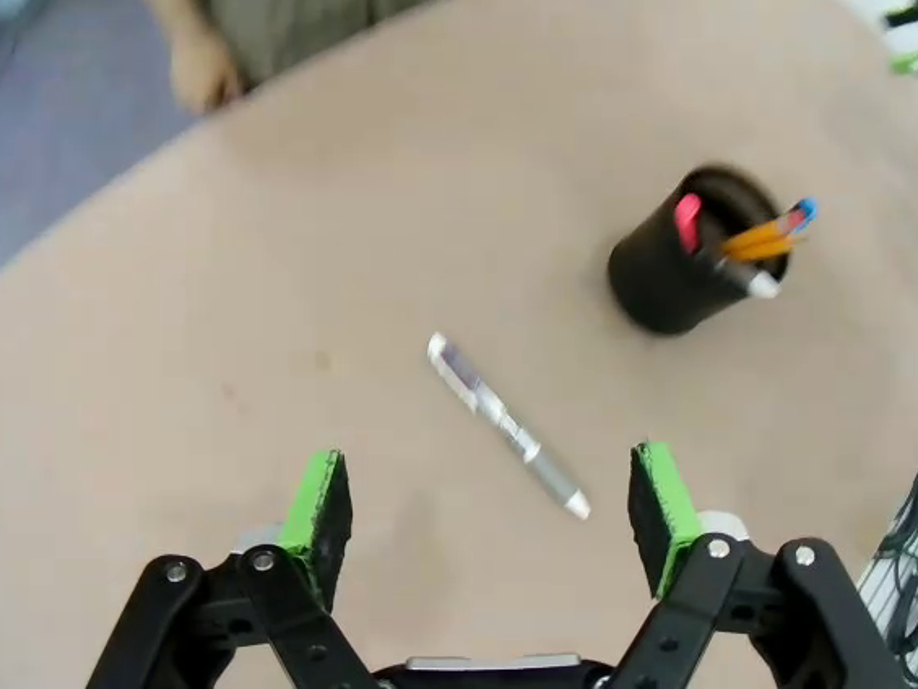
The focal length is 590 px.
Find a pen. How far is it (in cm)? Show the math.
Pixel: (450, 364)
Endpoints: (430, 342), (585, 517)
Span in the image = √((585 − 430)² + (517 − 342)²) = 234 px
Physical span ≈ 14.1 cm
Depth = focal length × physical span / span in the image = 590 × 14.1 / 234 = 35.6 cm
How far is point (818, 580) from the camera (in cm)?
8.1
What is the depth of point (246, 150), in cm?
37.1
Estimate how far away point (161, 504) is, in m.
0.294
